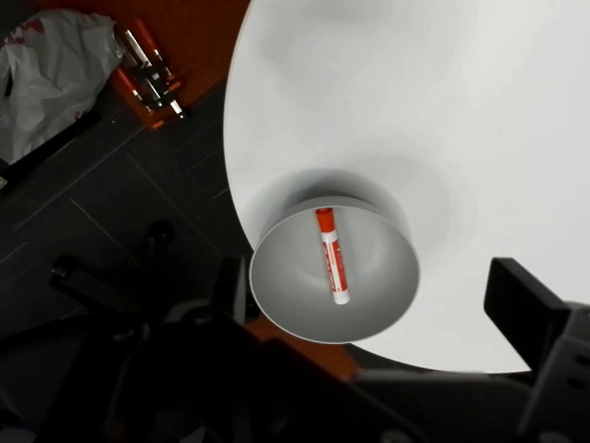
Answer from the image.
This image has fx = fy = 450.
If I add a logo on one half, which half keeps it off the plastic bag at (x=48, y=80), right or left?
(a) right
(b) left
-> a
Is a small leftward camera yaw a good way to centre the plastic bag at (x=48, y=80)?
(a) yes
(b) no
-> a
